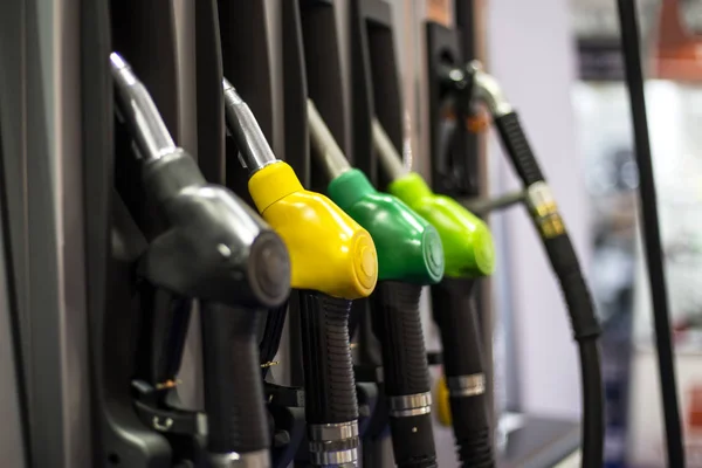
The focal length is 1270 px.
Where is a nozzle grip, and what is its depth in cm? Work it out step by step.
Location: (233, 380)
Edges: (225, 305), (240, 453)
Apparent size = sqrt((240 - 225)^2 + (453 - 305)^2) = 149 px
True size ≈ 12.7 cm
Distance from the camera = focal length * true size / apparent size = 1270 * 12.7 / 149 = 108.2 cm
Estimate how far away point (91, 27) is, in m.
1.203
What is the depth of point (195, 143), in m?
1.339
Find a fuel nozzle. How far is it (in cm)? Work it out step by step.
Location: (452, 300)
Edges: (374, 119), (489, 466)
Apparent size = sqrt((489 - 374)^2 + (466 - 119)^2) = 366 px
True size ≈ 42.9 cm
Distance from the camera = focal length * true size / apparent size = 1270 * 42.9 / 366 = 148.9 cm
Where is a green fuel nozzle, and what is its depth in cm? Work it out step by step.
Location: (378, 214)
Edges: (308, 100), (434, 282)
Apparent size = sqrt((434 - 308)^2 + (282 - 100)^2) = 221 px
True size ≈ 23.3 cm
Distance from the camera = focal length * true size / apparent size = 1270 * 23.3 / 221 = 133.9 cm
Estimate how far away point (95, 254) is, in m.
1.190
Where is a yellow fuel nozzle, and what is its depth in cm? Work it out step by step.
Location: (303, 215)
Edges: (224, 82), (362, 295)
Apparent size = sqrt((362 - 224)^2 + (295 - 82)^2) = 254 px
True size ≈ 24.0 cm
Distance from the camera = focal length * true size / apparent size = 1270 * 24.0 / 254 = 120.0 cm
